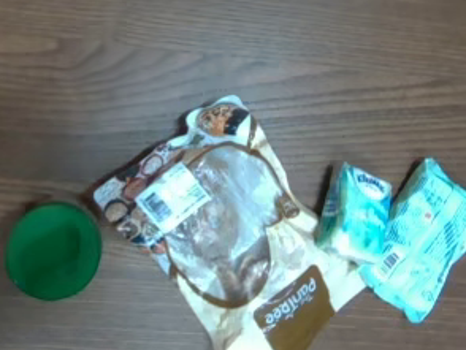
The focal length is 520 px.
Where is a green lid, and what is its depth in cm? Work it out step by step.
Location: (53, 249)
Opposite edges: (53, 203), (53, 300)
Apparent size = 300 − 203 = 97 px
Real size ≈ 6.6 cm
Distance from the camera = focal length × real size / apparent size = 520 × 6.6 / 97 = 35.4 cm
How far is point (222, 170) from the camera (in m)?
0.44
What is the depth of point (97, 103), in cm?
45.0
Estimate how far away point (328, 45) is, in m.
0.48
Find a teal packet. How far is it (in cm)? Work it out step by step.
Location: (355, 211)
Opposite edges: (344, 257), (367, 174)
Apparent size = √((367 − 344)² + (257 − 174)²) = 86 px
Real size ≈ 7.3 cm
Distance from the camera = focal length × real size / apparent size = 520 × 7.3 / 86 = 44.1 cm
